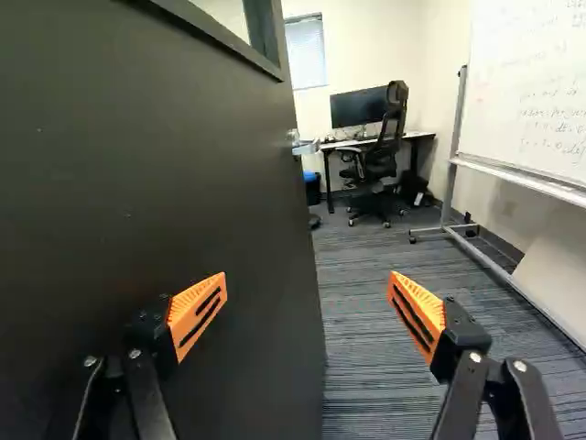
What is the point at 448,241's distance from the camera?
1825 mm

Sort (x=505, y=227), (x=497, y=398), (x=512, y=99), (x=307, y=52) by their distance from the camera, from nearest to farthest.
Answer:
(x=497, y=398) → (x=512, y=99) → (x=505, y=227) → (x=307, y=52)

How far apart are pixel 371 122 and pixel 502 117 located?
5.162 ft

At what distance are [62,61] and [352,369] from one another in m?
1.224

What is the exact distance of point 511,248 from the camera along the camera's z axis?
149.6cm

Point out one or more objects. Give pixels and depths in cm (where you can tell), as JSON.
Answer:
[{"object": "wheeled stand", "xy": [524, 175], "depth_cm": 103.8}, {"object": "monitor", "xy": [359, 107], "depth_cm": 247.4}, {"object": "chair", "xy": [377, 156], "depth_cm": 200.9}, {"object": "silver lever handle", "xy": [307, 146]}]

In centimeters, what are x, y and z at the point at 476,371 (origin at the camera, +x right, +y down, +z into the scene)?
(7.9, 6.4, 9.6)

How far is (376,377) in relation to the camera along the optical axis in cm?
96.9

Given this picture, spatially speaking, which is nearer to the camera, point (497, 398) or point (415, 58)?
point (497, 398)

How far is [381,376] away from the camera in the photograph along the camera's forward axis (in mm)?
970

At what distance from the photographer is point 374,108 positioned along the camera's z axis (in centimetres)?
246.0

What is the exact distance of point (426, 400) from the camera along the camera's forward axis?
2.825 feet

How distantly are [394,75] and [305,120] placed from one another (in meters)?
1.145

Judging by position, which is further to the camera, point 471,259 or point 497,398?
point 471,259

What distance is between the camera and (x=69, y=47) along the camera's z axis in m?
0.120

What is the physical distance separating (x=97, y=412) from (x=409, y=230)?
2.084 meters

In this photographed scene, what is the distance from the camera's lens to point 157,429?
0.077 metres

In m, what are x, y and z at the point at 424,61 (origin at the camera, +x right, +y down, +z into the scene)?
(1.366, -1.854, 2.384)
